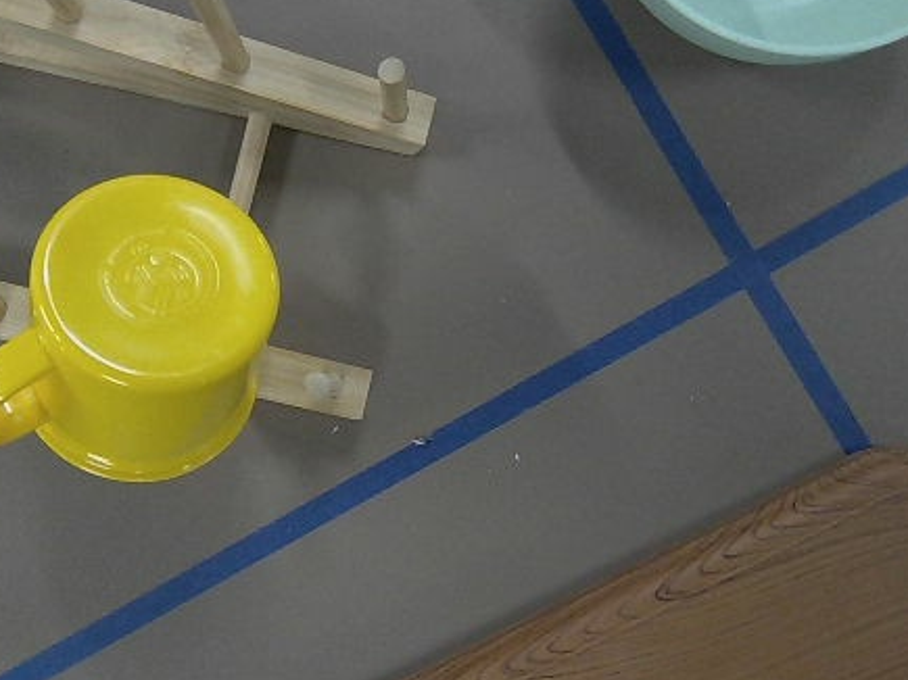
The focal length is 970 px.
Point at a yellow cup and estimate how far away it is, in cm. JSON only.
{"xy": [130, 376], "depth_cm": 24.6}
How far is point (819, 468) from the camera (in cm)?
34.8
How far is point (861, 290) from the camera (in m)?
0.352
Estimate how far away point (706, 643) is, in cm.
33.2
